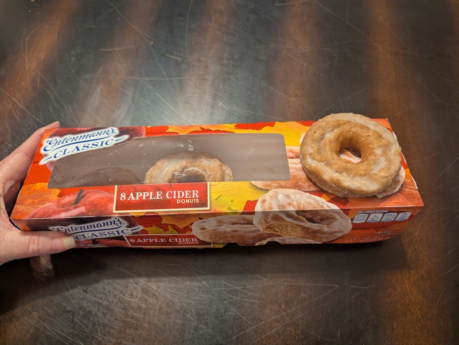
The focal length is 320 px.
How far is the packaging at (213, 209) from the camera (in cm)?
30.1
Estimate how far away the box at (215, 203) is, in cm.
30.1
